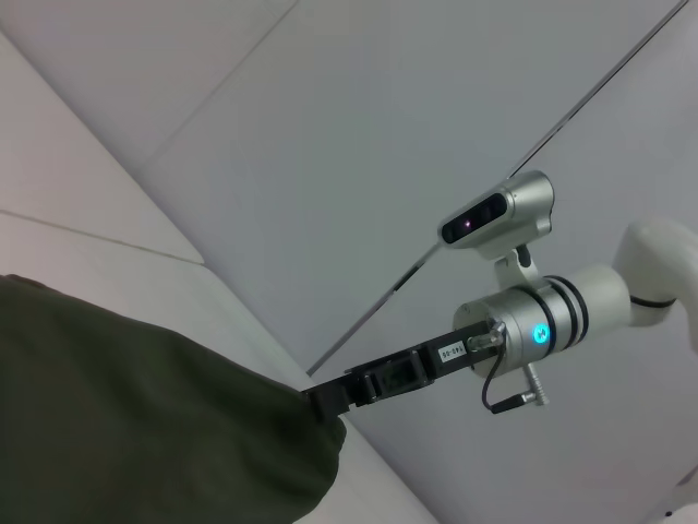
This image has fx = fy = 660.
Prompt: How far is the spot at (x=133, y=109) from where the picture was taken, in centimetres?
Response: 90cm

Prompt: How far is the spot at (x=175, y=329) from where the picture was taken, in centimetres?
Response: 58cm

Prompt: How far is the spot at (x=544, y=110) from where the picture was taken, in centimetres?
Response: 77cm

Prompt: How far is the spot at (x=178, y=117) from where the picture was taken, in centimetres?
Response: 89cm

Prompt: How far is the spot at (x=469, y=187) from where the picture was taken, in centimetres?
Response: 79cm

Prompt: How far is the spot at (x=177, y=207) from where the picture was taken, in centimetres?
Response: 88cm

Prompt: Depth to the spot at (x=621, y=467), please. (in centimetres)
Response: 74cm

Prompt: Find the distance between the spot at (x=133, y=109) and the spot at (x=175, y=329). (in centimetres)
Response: 44cm

